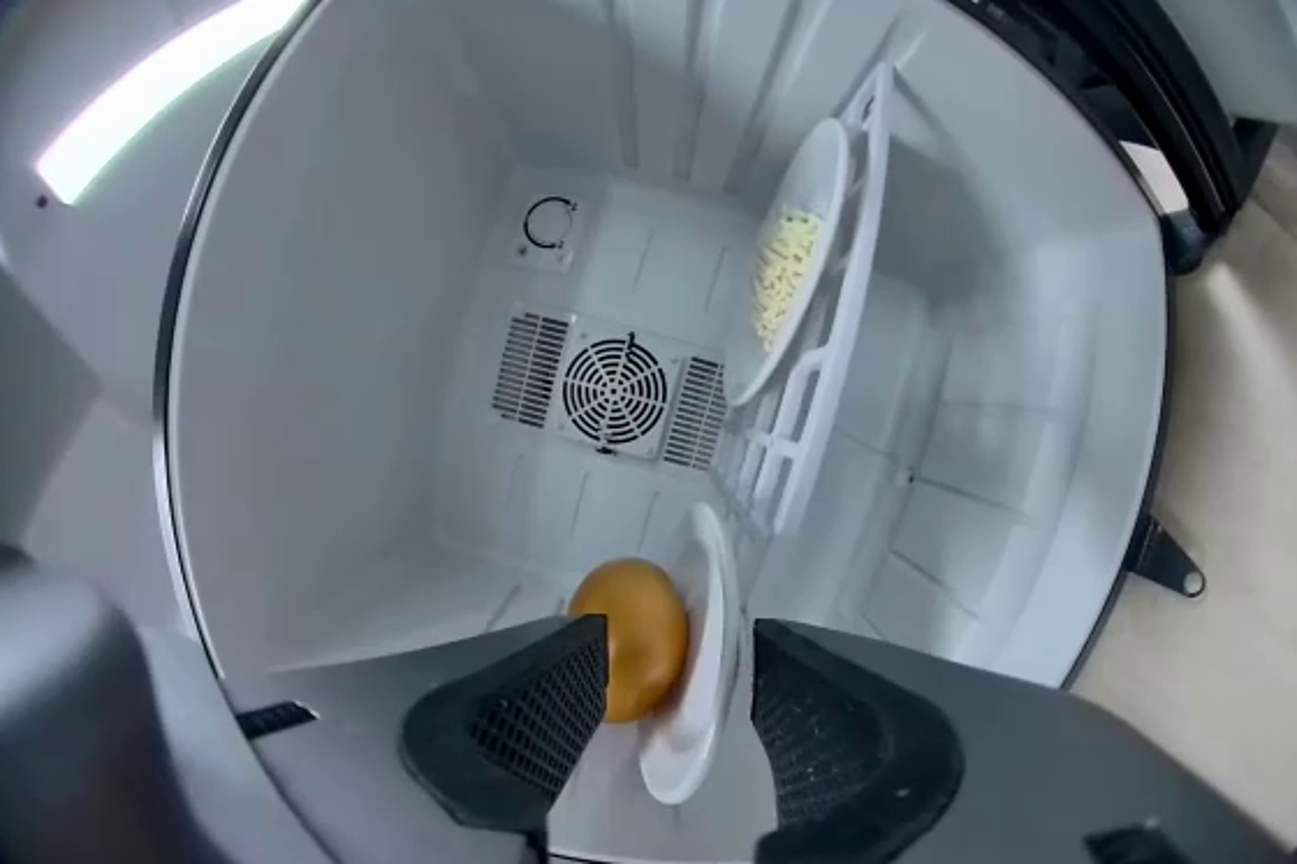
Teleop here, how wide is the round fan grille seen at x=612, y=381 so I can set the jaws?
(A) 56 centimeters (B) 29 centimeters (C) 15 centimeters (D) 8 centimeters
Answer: (D) 8 centimeters
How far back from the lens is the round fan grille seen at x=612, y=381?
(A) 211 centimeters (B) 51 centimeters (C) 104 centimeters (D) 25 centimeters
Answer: (D) 25 centimeters
